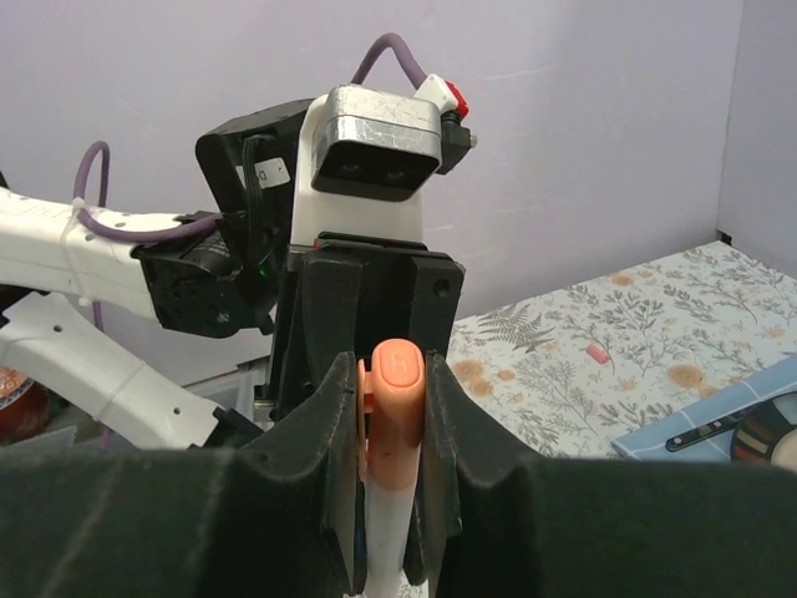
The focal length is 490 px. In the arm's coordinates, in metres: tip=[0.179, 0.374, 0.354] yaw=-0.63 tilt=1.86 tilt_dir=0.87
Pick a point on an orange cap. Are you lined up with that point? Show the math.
Orange cap: pixel (396, 412)
Spot straight below the gripper: below the image
Offset right in the image ≈ 0.003 m
Offset up in the image ≈ -0.028 m, ignoring height (the point only appears above the landing spot because of the viewpoint)
Image right, in the arm's axes = (cos(yaw), sin(yaw)) = (cos(-0.63), sin(-0.63)) = (0.808, -0.589)
Image up, in the arm's axes = (-sin(yaw), cos(yaw)) = (0.589, 0.808)
Move = offset right × image right + offset up × image up = 0.003 × (0.808, -0.589) + (-0.028) × (0.589, 0.808) = (-0.014, -0.024) m
Goal = tip + move = (0.179, 0.374) + (-0.014, -0.024) = (0.165, 0.350) m
Distance to move = √((-0.014)² + (-0.024)²) = 0.028 m
Lined up (within 0.02 m)? 0.028 ≥ 0.02, so no
